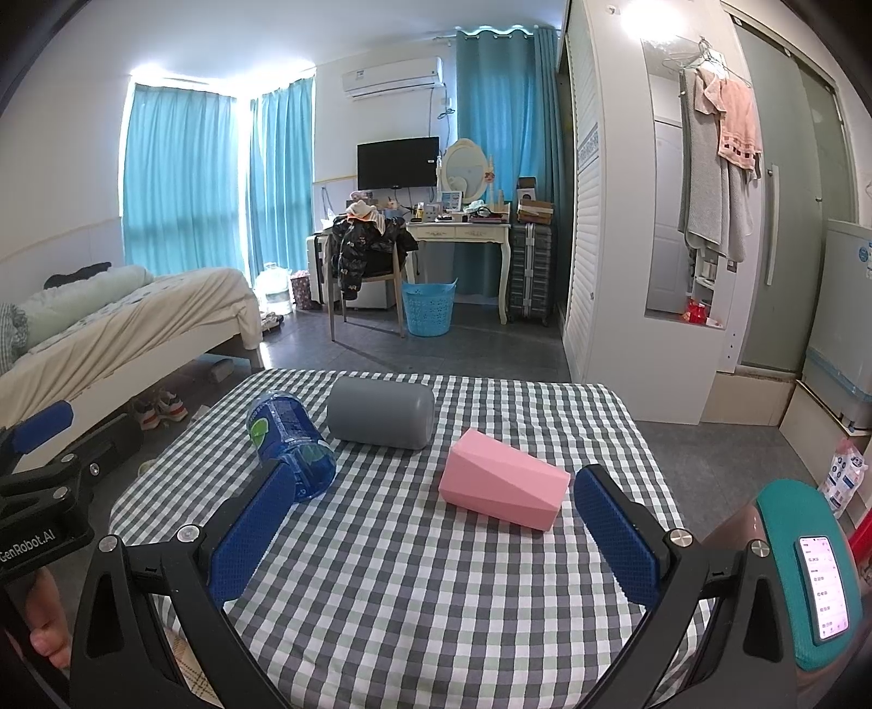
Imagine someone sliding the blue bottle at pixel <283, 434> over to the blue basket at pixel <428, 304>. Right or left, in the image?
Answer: Right
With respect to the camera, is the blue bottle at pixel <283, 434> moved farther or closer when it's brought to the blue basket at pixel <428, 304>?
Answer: Farther
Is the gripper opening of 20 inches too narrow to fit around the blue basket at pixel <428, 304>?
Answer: No
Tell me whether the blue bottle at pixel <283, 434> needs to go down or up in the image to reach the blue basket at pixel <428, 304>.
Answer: Up
